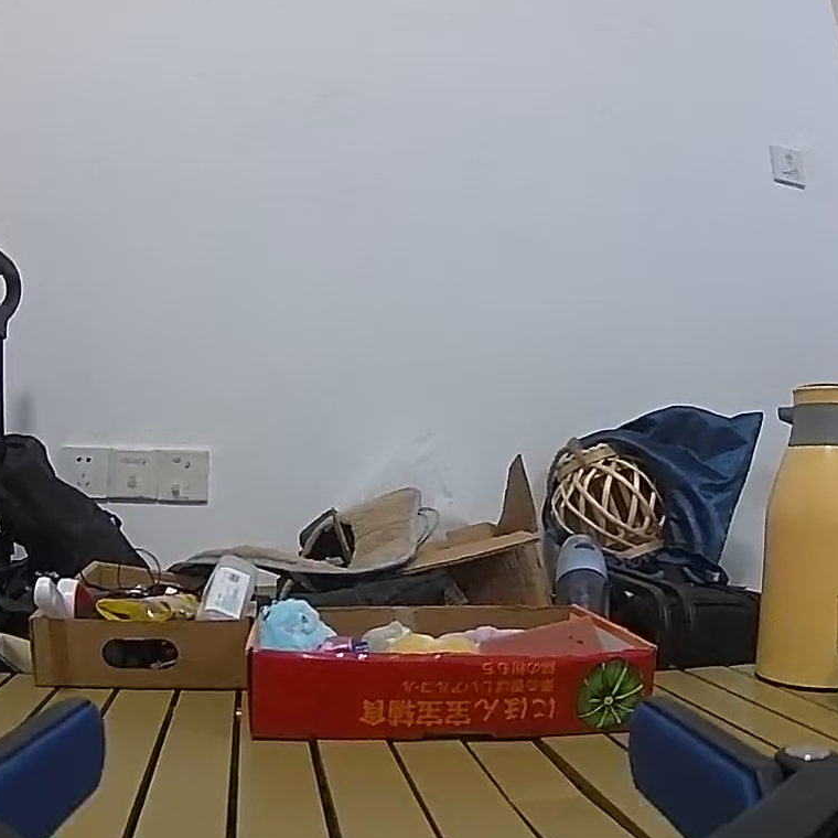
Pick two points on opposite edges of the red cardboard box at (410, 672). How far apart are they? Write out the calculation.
Real size ≈ 32.0 cm
Edges: (248, 675), (652, 670)
Size in the image = sqrt((652 - 248)^2 + (675 - 670)^2) = 404 px
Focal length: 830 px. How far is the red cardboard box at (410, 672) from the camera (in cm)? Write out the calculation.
Distance from the camera = focal length * real size / size in the image = 830 * 32.0 / 404 = 65.7 cm
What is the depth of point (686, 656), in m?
0.863
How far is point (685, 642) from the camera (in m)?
0.859
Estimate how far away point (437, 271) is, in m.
1.394
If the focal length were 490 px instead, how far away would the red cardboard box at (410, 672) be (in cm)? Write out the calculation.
Distance from the camera = focal length * real size / size in the image = 490 * 32.0 / 404 = 38.8 cm
